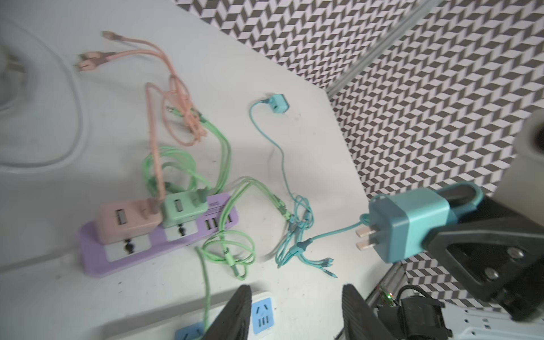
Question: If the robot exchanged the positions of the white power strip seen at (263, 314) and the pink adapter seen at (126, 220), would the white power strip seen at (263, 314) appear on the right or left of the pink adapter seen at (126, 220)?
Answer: Left

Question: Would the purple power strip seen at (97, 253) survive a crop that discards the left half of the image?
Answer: No

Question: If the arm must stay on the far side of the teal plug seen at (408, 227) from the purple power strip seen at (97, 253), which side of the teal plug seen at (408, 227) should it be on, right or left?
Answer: Right

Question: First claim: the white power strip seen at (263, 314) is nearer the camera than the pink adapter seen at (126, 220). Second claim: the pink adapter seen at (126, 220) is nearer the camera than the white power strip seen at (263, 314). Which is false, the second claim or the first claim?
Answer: The first claim

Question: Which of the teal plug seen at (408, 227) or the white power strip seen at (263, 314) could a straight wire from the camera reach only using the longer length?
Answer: The white power strip

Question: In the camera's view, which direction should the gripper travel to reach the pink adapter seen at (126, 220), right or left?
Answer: Left

